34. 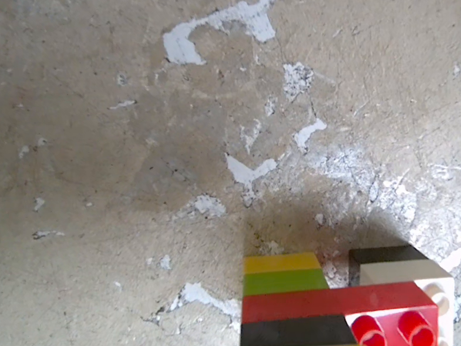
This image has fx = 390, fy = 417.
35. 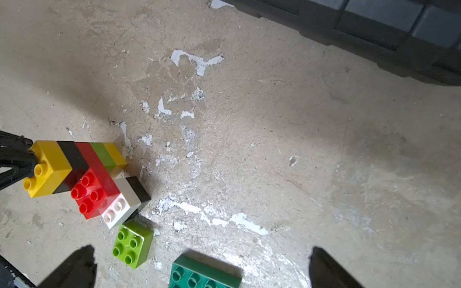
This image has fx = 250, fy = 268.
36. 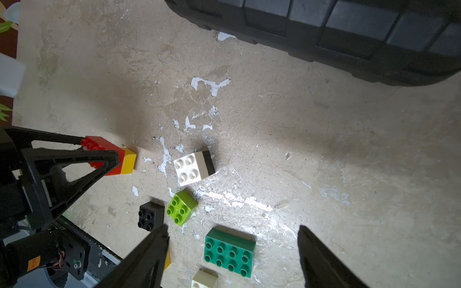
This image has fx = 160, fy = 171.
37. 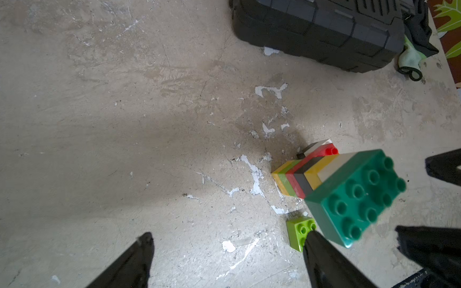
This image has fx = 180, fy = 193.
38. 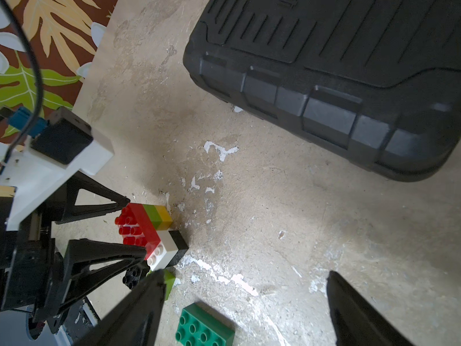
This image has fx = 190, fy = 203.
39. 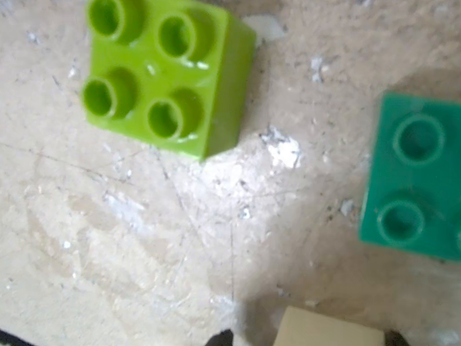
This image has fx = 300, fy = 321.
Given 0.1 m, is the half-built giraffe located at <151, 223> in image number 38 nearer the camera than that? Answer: No.
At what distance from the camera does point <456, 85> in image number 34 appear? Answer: 0.163 m.
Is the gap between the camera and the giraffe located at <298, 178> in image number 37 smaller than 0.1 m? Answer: No.
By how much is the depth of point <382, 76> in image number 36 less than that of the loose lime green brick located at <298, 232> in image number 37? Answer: 0.094 m.
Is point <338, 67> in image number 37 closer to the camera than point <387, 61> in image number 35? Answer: No.
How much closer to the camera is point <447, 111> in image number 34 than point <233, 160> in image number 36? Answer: 0.051 m.
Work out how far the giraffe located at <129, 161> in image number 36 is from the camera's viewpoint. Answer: 0.260 m.
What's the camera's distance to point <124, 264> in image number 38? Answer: 0.216 m.
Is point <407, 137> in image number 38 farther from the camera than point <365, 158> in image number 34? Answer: No.
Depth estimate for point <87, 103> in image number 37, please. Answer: 0.197 m.
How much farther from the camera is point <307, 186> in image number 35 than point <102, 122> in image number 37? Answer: 0.036 m.
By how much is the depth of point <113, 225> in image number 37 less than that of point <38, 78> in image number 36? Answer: 0.186 m.
